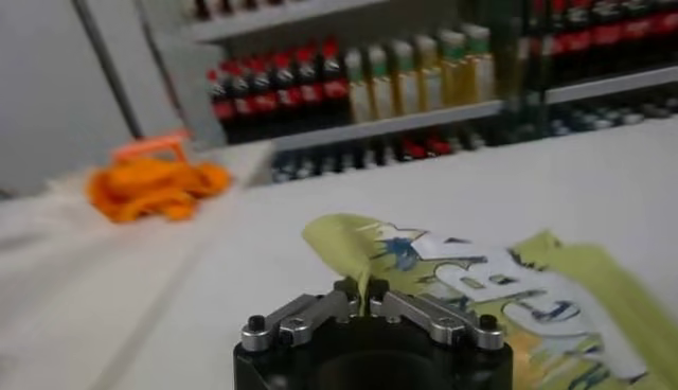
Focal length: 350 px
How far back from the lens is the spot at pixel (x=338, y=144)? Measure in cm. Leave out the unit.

132.5

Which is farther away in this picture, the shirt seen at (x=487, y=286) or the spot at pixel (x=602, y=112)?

spot at pixel (x=602, y=112)

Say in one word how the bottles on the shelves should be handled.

Carefully

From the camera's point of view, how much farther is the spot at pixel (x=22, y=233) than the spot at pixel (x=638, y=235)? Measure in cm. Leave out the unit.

32.2

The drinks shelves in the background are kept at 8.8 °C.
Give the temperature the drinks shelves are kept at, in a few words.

8.8 °C

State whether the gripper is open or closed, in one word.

Closed

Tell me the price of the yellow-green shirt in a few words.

Can't tell from the photo.

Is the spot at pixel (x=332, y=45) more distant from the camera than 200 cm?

no

